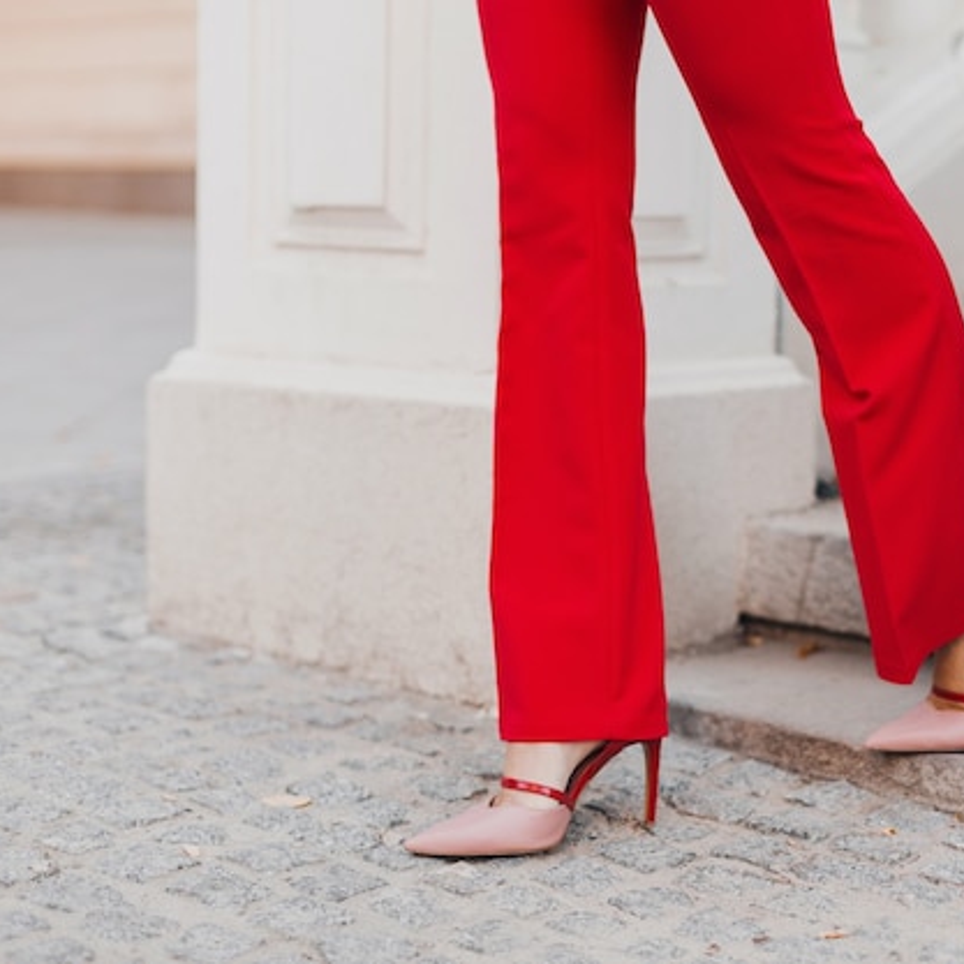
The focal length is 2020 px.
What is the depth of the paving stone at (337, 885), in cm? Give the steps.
Opposite edges: (289, 883), (384, 883)
True span ≈ 11.3 cm
Span in pixels = 384 - 289 = 95 px
Depth = focal length × true span / span in pixels = 2020 × 11.3 / 95 = 240.3 cm
